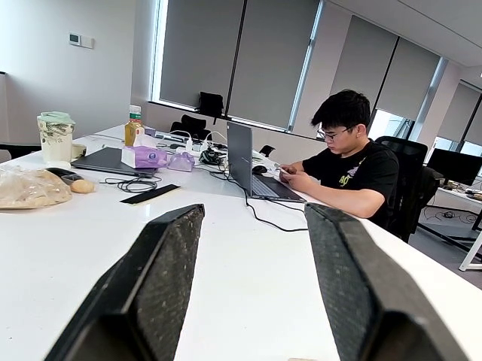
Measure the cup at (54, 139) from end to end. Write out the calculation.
Actual span ≈ 14.5 cm
Opposite edges: (54, 161), (56, 111)
Span in pixels = √((56 - 54)² + (161 - 111)²) = 50 px
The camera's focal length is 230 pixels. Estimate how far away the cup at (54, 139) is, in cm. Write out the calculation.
Depth = focal length · actual span / span in pixels = 230 · 14.5 / 50 = 66.7 cm
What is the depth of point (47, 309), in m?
0.26
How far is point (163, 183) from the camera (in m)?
0.74
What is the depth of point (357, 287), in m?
0.06
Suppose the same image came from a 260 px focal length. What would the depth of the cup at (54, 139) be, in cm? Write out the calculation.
Depth = focal length · actual span / span in pixels = 260 · 14.5 / 50 = 75.4 cm
